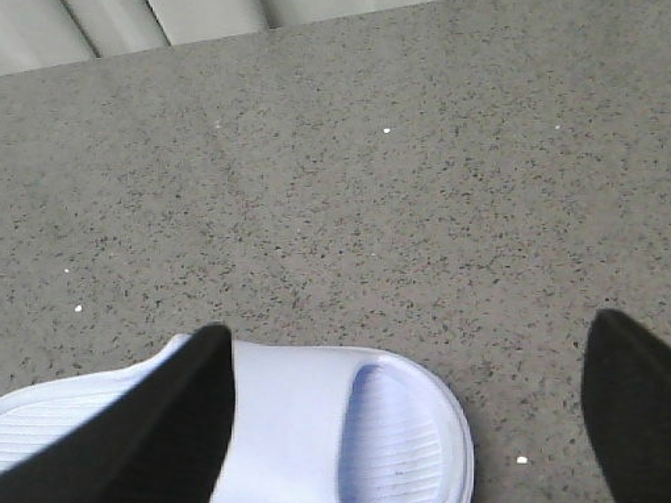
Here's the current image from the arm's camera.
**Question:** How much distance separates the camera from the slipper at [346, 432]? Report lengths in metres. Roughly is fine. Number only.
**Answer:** 0.26

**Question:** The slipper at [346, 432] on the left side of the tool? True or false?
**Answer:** True

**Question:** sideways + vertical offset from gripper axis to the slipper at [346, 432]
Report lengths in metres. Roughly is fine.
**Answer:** left by 0.02 and down by 0.11

